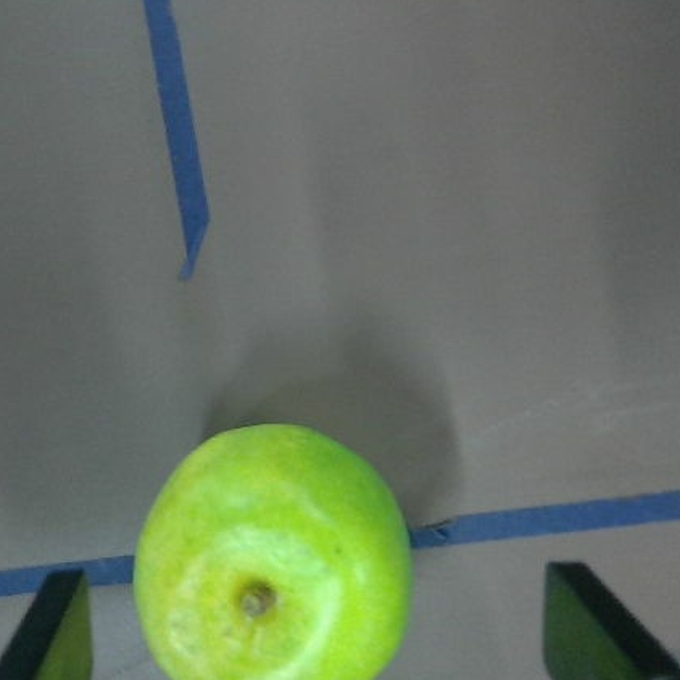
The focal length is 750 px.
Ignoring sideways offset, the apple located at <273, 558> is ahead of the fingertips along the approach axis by 3.3 cm.
